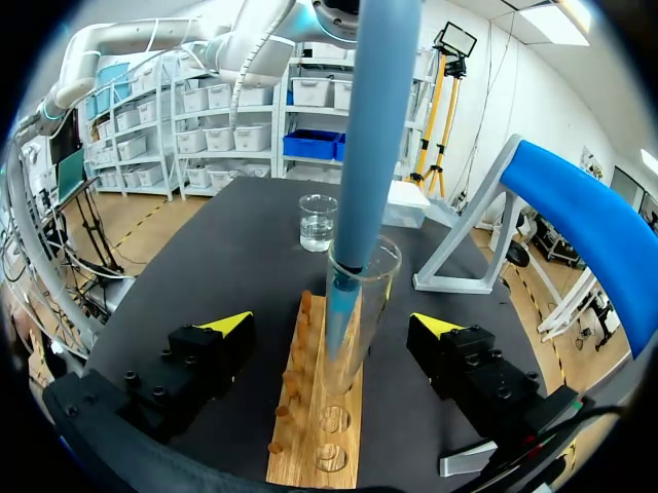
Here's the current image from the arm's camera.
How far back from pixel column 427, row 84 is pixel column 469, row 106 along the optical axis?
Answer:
0.29 meters
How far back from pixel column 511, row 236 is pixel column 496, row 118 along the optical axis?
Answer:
1.40 meters
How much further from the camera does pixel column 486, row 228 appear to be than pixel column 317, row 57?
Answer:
1.04 meters
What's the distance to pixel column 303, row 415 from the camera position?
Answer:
0.16 meters
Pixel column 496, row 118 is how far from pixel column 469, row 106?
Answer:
0.40 meters
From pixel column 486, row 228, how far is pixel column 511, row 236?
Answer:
2.58 meters
